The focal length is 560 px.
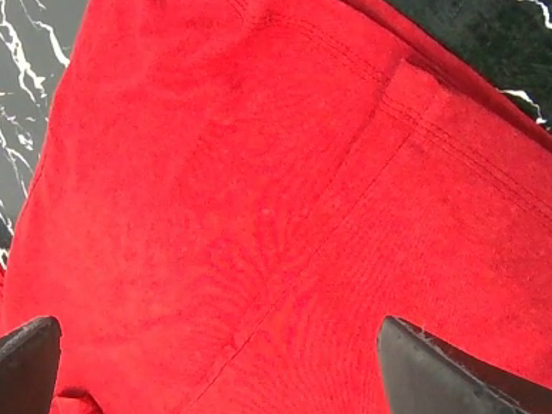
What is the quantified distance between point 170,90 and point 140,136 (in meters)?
0.043

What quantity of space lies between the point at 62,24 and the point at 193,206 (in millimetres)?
166

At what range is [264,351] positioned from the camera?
337mm

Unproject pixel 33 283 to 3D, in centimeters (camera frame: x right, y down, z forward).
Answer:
(-21.9, 6.8, 48.3)

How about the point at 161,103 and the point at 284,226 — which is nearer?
the point at 284,226

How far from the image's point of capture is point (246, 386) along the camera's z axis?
350 millimetres

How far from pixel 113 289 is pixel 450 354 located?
0.347 m

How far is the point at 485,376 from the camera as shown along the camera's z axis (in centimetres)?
9.9

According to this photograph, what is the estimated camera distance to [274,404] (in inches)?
13.34

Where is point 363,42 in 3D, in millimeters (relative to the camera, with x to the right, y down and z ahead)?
(39, -75, 266)

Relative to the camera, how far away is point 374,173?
0.903 ft

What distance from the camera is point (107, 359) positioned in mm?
440

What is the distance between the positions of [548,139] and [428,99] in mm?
49

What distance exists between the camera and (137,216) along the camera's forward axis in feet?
1.254

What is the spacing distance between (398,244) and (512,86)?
8.5 cm

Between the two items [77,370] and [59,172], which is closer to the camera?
[59,172]

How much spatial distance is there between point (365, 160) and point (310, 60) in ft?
0.185

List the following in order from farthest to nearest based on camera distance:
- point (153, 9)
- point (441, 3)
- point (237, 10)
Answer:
point (153, 9) → point (237, 10) → point (441, 3)

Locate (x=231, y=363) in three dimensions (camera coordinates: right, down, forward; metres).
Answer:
(-0.029, 0.101, 0.355)

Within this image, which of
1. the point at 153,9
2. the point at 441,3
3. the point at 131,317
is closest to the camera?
the point at 441,3

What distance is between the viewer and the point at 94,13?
0.359 meters

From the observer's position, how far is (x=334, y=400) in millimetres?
313

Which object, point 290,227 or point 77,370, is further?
point 77,370
